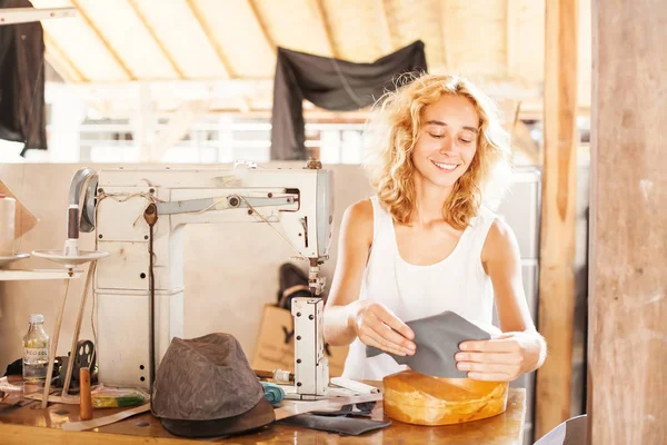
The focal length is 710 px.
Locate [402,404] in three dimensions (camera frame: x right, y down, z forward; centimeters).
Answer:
(15, 38, 150)

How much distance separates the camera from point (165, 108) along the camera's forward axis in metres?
3.81

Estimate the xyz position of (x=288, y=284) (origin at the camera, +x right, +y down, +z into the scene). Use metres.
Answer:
(-0.23, 0.31, 3.60)

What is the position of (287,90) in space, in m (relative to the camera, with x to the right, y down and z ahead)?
(-0.24, -0.67, 3.65)

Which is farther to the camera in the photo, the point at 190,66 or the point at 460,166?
the point at 190,66

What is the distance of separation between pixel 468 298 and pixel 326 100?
171cm

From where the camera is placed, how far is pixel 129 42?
376cm

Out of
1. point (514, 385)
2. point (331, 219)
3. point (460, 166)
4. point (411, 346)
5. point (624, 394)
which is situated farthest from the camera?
point (514, 385)

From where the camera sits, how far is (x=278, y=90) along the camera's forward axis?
3.65m

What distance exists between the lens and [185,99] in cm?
379

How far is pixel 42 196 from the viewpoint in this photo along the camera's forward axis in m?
3.80

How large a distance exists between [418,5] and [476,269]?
1.76 metres

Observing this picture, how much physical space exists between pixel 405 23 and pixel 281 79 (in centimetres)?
68

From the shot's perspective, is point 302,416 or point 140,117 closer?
point 302,416

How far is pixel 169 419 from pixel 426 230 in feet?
3.43

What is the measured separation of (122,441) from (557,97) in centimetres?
256

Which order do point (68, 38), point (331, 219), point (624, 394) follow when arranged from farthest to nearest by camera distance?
point (68, 38)
point (331, 219)
point (624, 394)

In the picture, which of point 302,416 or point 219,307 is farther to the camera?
point 219,307

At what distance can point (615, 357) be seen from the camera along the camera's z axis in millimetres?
1249

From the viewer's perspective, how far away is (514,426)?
4.90ft

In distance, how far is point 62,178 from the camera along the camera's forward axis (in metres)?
3.79

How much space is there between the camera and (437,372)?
1.47 m

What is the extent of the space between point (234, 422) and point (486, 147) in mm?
1160
